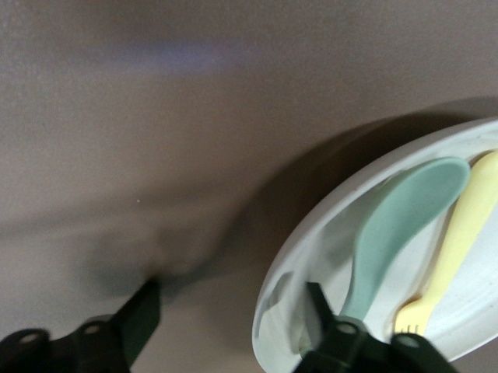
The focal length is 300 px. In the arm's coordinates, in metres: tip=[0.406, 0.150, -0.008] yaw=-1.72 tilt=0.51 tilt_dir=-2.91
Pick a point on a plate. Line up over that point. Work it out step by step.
Plate: pixel (315, 254)
Where the gripper would land: (231, 299)
Gap right in the image ≈ 0.044 m
Gap up in the image ≈ 0.029 m
Image right, in the arm's axes = (cos(yaw), sin(yaw)) = (cos(-1.72), sin(-1.72)) = (-0.149, -0.989)
Image up, in the arm's axes = (-sin(yaw), cos(yaw)) = (0.989, -0.149)
Move = gap right × image right + gap up × image up = 0.044 × (-0.149, -0.989) + 0.029 × (0.989, -0.149) = (0.022, -0.048) m
New position = tip + move = (0.406, 0.150) + (0.022, -0.048) = (0.428, 0.102) m
Distance to move = √(0.022² + (-0.048)²) = 0.053 m
Lined up already (within 0.02 m)? 0.053 ≥ 0.02, so no
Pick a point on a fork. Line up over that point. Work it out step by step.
Fork: pixel (478, 200)
Where the gripper would land: (231, 299)
Gap right in the image ≈ 0.124 m
Gap up in the image ≈ 0.054 m
Image right, in the arm's axes = (cos(yaw), sin(yaw)) = (cos(-1.72), sin(-1.72)) = (-0.149, -0.989)
Image up, in the arm's axes = (-sin(yaw), cos(yaw)) = (0.989, -0.149)
Move = gap right × image right + gap up × image up = 0.124 × (-0.149, -0.989) + 0.054 × (0.989, -0.149) = (0.035, -0.131) m
New position = tip + move = (0.406, 0.150) + (0.035, -0.131) = (0.441, 0.019) m
Distance to move = √(0.035² + (-0.131)²) = 0.136 m
Lined up already (within 0.02 m)? 0.136 ≥ 0.02, so no
